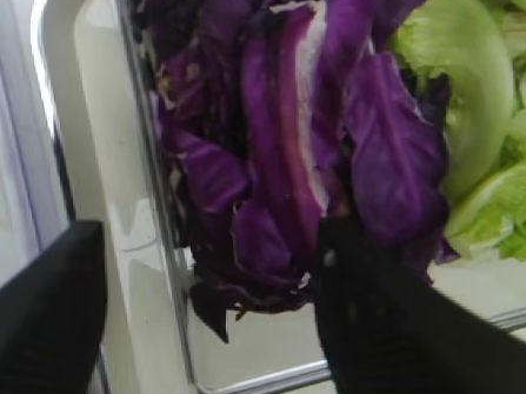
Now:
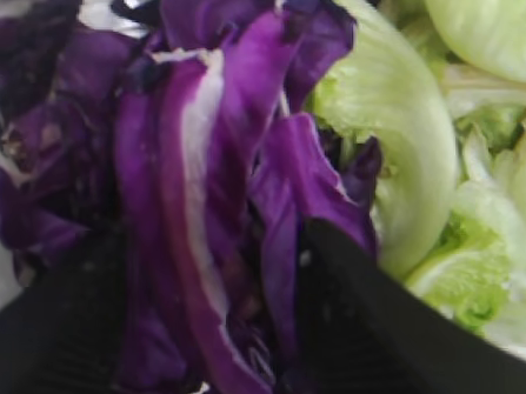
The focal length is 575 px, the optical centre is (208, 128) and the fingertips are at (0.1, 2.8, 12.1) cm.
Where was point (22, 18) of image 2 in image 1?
out of view
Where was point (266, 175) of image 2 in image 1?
[356, 102]
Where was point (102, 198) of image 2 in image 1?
[229, 120]
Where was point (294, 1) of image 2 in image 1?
out of view
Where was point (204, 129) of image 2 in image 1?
[312, 59]
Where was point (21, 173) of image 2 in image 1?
[170, 101]
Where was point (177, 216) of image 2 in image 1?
[291, 126]
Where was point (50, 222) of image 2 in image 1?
[189, 139]
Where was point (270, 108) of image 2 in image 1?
[361, 46]
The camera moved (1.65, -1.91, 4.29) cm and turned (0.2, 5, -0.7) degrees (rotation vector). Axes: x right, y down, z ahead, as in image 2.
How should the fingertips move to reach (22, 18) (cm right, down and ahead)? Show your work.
Match in image 1: out of view, so can't triangulate
Estimated depth ≈ 12.4 cm
Right of the camera = (x − centre x) × depth ÷ focal length = (22 − 208) × 12.4 ÷ 575 = -4.0 cm
Down from the camera = (y − centre y) × depth ÷ focal length = (18 − 128) × 12.4 ÷ 575 = -2.4 cm
Offset = (right, down, depth) − fingertips = (-4.0, -2.4, 12.4) − (0.1, 2.8, 12.1) = (-4.1, -5.2, 0.3) cm
Between the fingers? no
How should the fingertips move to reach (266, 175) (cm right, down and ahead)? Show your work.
Match in image 1: (356, 102)
Lens distortion: small
With the camera's turn undone = (356, 102) rotated by (-0.2, -5, 0.7) degrees = (304, 106)
Parallax in y = 106 − 175 = -69 px
Pixels from centre = 106 − 128 = -22 px
Depth = (focal length × move down − pixels from centre × move ahead) ÷ parallax = (575 × (-1.91) − (-22) × 4.29) ÷ (-69) = (-1098.25 − (-94.38)) ÷ (-69) = -1003.87 ÷ (-69) = 14.5 cm
Right of the camera = (x − centre x) × depth ÷ focal length = (266 − 208) × 14.5 ÷ 575 = 1.5 cm
Down from the camera = (y − centre y) × depth ÷ focal length = (175 − 128) × 14.5 ÷ 575 = 1.2 cm
Offset = (right, down, depth) − fingertips = (1.5, 1.2, 14.5) − (0.1, 2.8, 12.1) = (1.4, -1.6, 2.4) cm
Between the fingers? no
